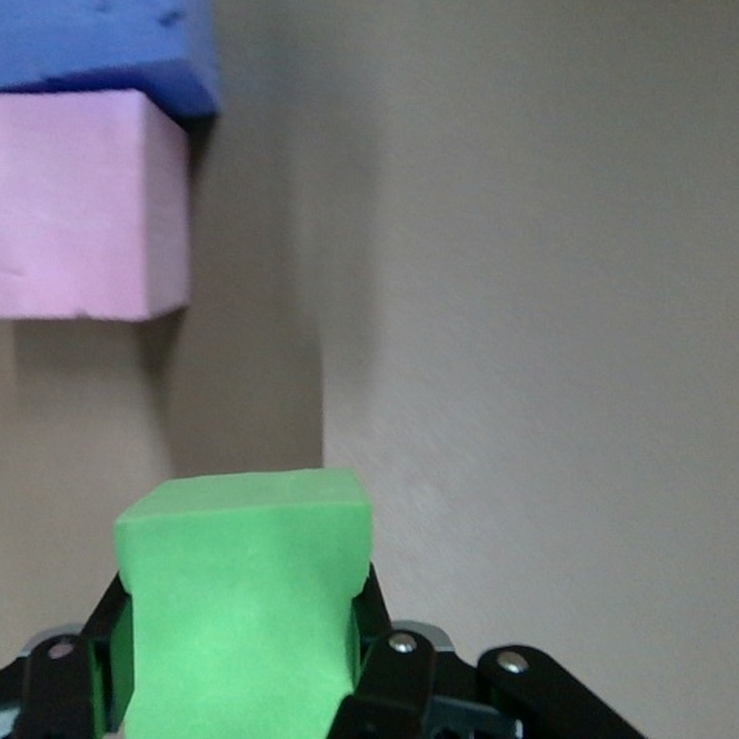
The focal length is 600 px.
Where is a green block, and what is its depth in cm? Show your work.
Location: (244, 568)
Opposite edges: (133, 604), (350, 604)
Apparent size = 350 - 133 = 217 px
True size: about 5.0 cm
Distance from the camera = focal length * true size / apparent size = 600 * 5.0 / 217 = 13.8 cm
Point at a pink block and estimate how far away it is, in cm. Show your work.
Location: (65, 185)
Opposite edges: (61, 94), (67, 317)
Apparent size = sqrt((67 - 61)^2 + (317 - 94)^2) = 223 px
True size: about 6.3 cm
Distance from the camera = focal length * true size / apparent size = 600 * 6.3 / 223 = 17.0 cm
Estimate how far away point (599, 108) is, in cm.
21.4
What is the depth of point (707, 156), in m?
0.21
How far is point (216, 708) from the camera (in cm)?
13.6
